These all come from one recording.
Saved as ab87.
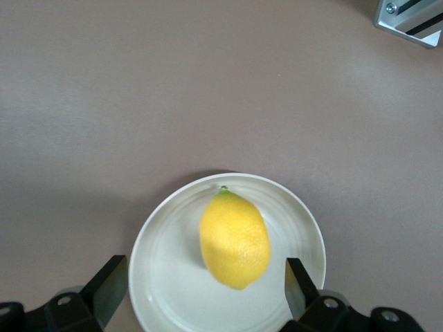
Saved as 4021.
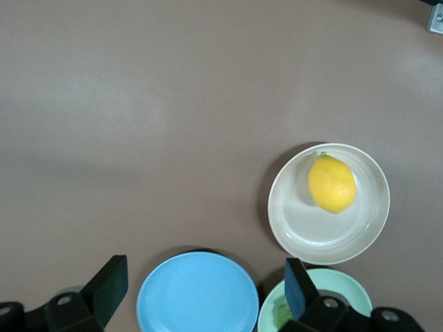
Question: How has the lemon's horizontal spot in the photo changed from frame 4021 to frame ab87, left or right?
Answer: left

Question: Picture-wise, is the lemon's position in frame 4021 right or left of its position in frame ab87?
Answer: right

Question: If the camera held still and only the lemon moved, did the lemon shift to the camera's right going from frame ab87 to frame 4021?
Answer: yes

